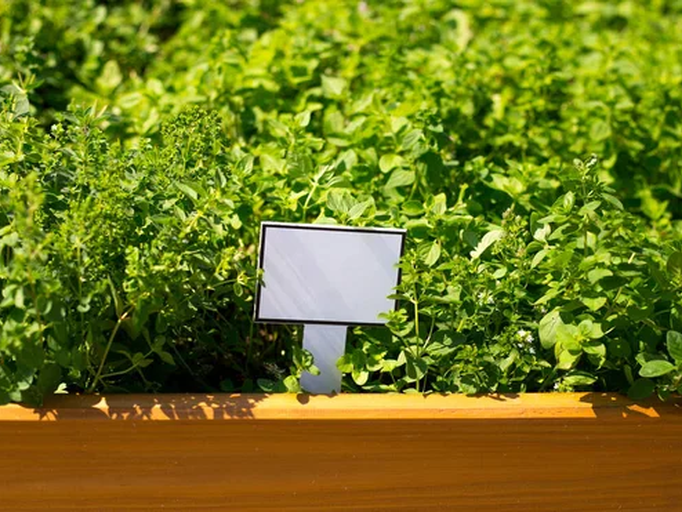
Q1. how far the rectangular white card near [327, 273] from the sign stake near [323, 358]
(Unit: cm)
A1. around 6.2 centimeters

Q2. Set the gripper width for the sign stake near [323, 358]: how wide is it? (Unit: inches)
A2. around 1.1 inches

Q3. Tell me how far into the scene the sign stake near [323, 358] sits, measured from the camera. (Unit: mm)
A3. around 1059 millimeters

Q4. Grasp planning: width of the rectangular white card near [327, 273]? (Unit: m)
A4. around 0.097 meters

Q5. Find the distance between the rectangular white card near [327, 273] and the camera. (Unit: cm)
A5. around 104.8 centimeters

